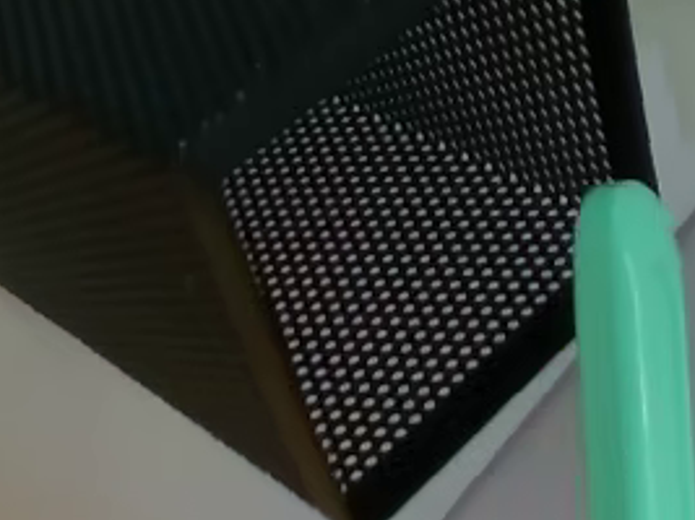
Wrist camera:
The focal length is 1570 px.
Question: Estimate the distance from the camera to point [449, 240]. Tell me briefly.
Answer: 0.256 m.

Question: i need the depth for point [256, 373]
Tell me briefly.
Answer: Somewhere near 0.206 m.

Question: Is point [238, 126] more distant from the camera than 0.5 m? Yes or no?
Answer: No

